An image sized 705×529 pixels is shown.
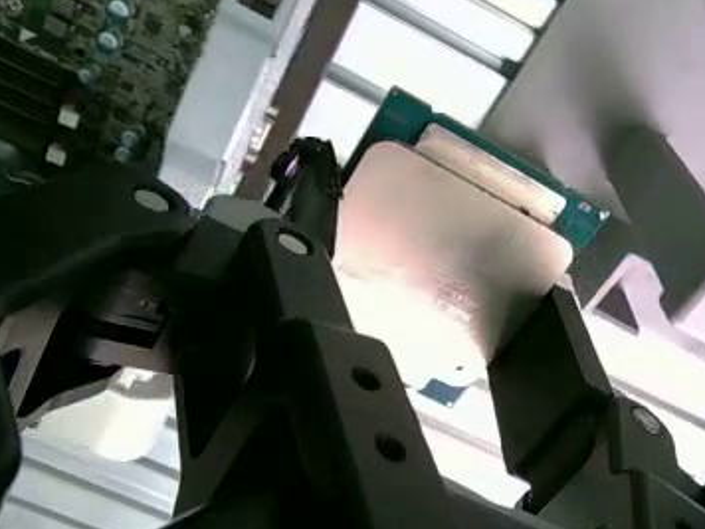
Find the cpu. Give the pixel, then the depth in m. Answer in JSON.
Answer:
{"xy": [456, 242], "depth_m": 0.144}

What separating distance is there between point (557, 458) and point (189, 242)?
2.73 inches

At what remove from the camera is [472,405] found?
17.89 inches

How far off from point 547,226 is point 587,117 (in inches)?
9.52

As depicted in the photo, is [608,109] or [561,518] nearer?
[561,518]

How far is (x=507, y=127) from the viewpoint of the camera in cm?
37.1

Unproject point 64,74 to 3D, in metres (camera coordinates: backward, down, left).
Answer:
(-0.360, -0.085, 0.130)

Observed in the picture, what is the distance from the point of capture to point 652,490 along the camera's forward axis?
0.319 ft

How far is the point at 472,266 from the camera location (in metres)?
0.146

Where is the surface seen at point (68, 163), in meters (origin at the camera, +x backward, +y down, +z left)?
(-0.368, -0.046, 0.131)

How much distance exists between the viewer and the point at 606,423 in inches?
4.72

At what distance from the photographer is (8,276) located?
85 mm

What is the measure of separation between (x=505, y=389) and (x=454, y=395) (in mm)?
14

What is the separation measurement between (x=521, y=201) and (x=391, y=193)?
25mm

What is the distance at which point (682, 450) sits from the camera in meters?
0.462

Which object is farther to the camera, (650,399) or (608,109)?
(650,399)

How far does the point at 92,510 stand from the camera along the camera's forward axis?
1.674 ft

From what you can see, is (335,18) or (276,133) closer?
(335,18)
